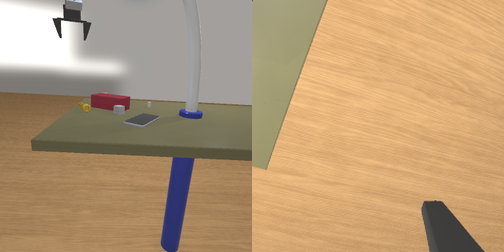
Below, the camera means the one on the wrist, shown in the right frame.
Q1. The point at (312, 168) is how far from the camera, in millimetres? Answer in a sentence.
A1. Relative to the camera, the point at (312, 168) sits at a depth of 1415 millimetres.

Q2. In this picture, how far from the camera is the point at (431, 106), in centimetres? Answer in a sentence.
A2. From the lens, the point at (431, 106) is about 129.0 centimetres away.

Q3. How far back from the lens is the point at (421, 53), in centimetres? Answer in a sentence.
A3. Along the camera's viewing axis, the point at (421, 53) is 114.2 centimetres out.

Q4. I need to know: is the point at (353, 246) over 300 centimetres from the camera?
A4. no

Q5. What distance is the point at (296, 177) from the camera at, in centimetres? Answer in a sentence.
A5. Relative to the camera, the point at (296, 177) sits at a depth of 144.1 centimetres.

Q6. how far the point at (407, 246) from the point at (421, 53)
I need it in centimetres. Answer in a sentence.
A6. The real-world distance between the point at (407, 246) and the point at (421, 53) is approximately 118.4 centimetres.

